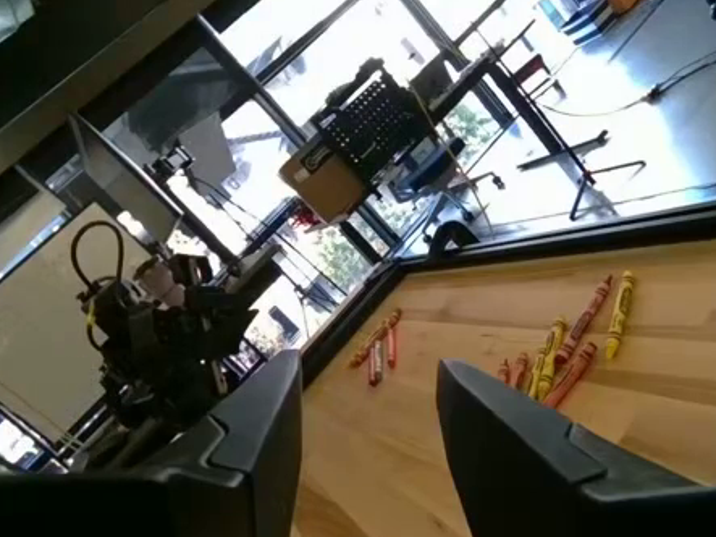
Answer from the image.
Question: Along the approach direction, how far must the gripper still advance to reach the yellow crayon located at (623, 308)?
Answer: 26.5cm from the fingertips.

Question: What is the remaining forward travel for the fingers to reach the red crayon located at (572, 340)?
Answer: 26.9cm forward.

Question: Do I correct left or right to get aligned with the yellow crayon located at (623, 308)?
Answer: Right, judging by the image.

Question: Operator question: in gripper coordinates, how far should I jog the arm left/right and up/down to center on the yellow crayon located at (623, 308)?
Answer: It's 20.6cm right and 9.7cm down in the gripper's frame.

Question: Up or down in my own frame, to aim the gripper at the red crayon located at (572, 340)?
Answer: For pointing at the red crayon located at (572, 340), the required vertical shift in the tool frame is down.

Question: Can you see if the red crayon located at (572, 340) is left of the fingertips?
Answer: No

